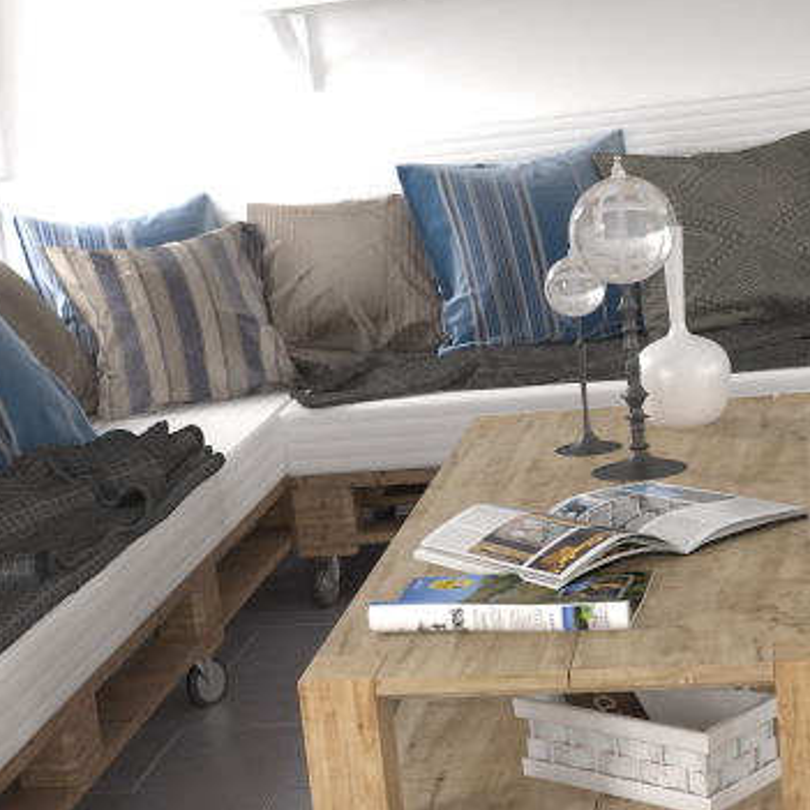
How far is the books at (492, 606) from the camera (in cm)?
244.5
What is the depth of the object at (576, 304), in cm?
321.6
